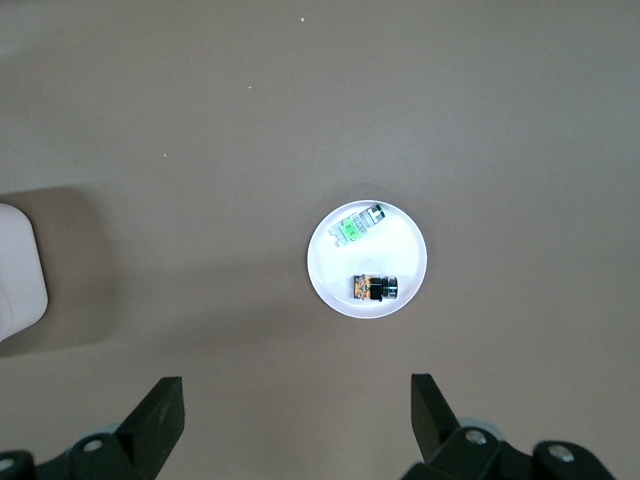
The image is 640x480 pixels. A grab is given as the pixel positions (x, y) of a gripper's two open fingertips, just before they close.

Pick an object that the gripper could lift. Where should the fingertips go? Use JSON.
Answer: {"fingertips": [[372, 304], [376, 269]]}

